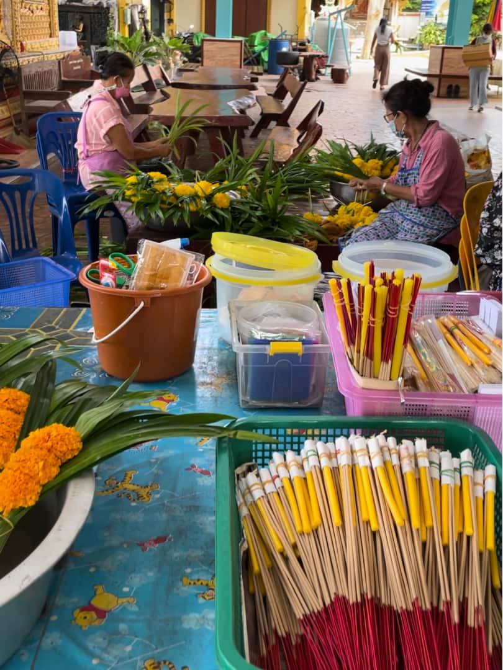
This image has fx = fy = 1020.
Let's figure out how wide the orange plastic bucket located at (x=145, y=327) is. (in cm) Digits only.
24
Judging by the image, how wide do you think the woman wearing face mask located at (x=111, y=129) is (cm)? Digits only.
40
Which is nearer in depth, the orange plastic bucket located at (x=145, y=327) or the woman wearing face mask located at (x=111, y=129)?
orange plastic bucket
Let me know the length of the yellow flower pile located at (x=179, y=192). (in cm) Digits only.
44
